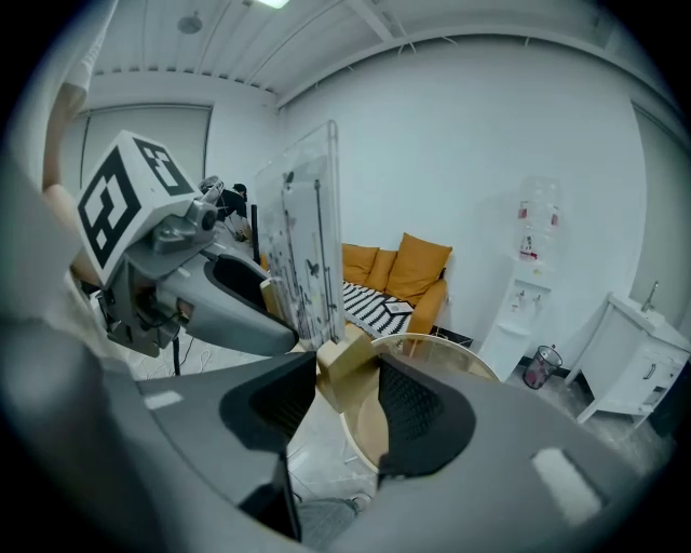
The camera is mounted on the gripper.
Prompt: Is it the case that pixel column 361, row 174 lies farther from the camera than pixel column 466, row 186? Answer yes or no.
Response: Yes

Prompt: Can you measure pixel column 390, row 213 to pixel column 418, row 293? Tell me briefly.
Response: They're about 0.71 m apart.

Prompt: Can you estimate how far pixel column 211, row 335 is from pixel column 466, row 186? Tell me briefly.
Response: I'd say 1.39 m.

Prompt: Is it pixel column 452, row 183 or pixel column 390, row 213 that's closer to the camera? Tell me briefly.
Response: Pixel column 452, row 183 is nearer.

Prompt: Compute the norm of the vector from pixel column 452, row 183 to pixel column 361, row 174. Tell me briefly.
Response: approx 0.82 m

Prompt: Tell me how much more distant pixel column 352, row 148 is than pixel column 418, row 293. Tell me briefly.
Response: Something like 0.30 m.

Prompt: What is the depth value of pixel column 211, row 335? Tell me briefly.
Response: The camera is 0.08 m from pixel column 211, row 335.

